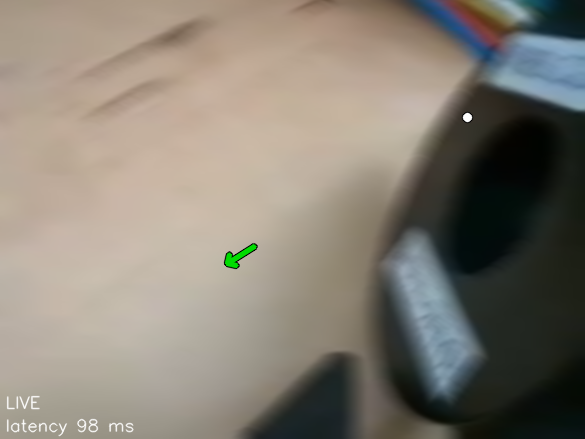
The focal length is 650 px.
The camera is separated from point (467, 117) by 10.0 centimeters.
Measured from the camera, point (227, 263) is 10.8 centimeters away.
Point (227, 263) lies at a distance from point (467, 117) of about 4.5 centimeters.
